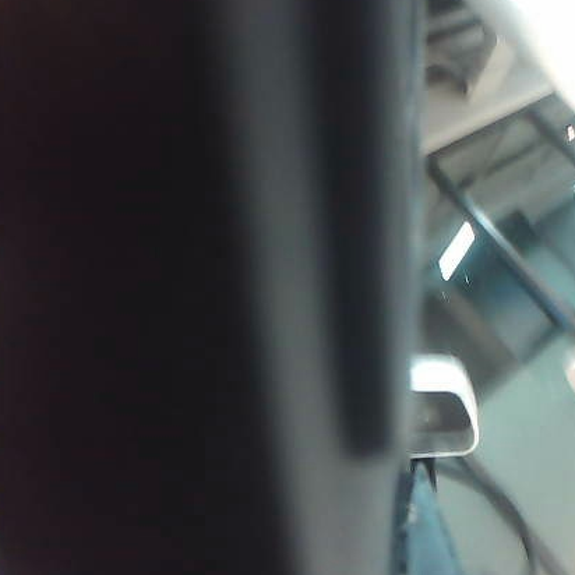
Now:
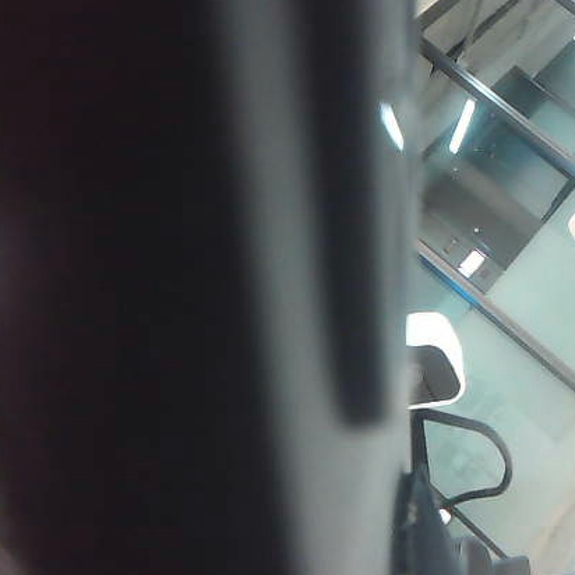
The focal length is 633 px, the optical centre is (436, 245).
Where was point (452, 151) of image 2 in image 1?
[444, 277]
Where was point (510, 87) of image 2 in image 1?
[508, 227]
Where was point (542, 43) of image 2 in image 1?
[547, 193]
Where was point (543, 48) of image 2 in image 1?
[547, 197]
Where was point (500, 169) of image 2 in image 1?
[486, 302]
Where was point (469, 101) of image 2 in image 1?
[469, 232]
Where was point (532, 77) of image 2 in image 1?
[531, 223]
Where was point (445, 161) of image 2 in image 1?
[436, 285]
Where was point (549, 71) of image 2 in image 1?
[548, 220]
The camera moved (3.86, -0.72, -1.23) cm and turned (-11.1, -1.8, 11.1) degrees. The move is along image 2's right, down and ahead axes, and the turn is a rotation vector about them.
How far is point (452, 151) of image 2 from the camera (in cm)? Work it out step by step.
Same point in image 1: (444, 277)
Lens distortion: small
Without the rotation = (444, 277) rotated by (11.1, 1.8, -11.1) degrees = (458, 150)
Disparity in x = 458 − 452 = 6 px, too small to triangulate
Depth by eye ≈ 410.0 cm
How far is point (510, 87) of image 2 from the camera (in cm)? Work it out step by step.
Same point in image 1: (508, 227)
Lens distortion: small
Without the rotation = (508, 227) rotated by (11.1, 1.8, -11.1) degrees = (513, 86)
Disparity in x = 513 − 510 = 3 px, too small to triangulate
Depth by eye ≈ 437.2 cm
